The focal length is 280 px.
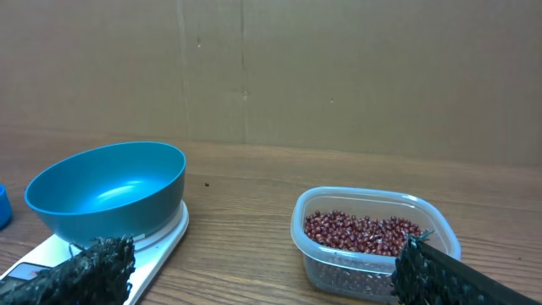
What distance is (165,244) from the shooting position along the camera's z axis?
0.324 meters

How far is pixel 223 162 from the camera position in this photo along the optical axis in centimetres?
56.6

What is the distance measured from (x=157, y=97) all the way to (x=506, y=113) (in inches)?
28.89

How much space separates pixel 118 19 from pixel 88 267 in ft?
2.213

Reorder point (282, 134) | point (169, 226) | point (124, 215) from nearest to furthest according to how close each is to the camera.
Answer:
1. point (124, 215)
2. point (169, 226)
3. point (282, 134)

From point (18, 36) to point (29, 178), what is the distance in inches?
15.32

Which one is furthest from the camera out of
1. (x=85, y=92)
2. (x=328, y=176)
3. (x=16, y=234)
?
(x=85, y=92)

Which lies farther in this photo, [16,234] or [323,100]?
[323,100]

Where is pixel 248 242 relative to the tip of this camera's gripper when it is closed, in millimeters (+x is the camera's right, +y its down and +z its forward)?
(-26, 84, 262)

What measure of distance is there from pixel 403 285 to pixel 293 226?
0.190 m

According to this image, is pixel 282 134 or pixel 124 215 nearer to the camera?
pixel 124 215

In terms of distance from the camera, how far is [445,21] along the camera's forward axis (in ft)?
1.585

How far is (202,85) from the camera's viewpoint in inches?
24.37

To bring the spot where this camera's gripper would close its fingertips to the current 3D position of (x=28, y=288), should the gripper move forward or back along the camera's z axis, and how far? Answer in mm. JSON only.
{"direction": "back", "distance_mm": 37}

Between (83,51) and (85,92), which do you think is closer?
(83,51)

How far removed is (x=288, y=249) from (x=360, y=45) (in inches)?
15.87

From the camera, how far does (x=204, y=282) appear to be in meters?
0.302

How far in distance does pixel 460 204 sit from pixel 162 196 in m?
0.441

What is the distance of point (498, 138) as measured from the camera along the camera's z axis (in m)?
0.542

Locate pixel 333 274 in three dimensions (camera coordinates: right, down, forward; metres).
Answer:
(0.062, 0.118, 0.262)

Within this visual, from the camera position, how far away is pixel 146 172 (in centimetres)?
40.0

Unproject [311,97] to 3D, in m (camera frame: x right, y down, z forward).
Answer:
(0.090, -0.113, 0.584)

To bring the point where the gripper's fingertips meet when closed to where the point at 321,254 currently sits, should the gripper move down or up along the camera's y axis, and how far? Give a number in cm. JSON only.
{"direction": "down", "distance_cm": 5.9}

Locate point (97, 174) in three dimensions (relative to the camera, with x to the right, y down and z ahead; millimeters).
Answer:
(-236, 33, 377)

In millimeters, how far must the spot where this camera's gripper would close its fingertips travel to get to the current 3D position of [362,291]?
222

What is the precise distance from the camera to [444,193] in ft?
1.506

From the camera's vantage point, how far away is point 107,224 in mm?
261
